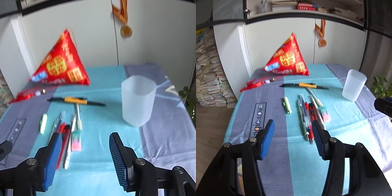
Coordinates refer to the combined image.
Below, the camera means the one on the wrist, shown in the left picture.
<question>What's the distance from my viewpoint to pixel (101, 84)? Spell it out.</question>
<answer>Forty-seven centimetres.</answer>
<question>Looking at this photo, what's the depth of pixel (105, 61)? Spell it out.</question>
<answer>Seventy-seven centimetres.</answer>
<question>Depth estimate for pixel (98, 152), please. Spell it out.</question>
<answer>Twenty-seven centimetres.</answer>
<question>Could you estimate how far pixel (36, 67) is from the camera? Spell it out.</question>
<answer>Eighty-one centimetres.</answer>
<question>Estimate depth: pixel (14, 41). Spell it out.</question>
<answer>Sixty-three centimetres.</answer>
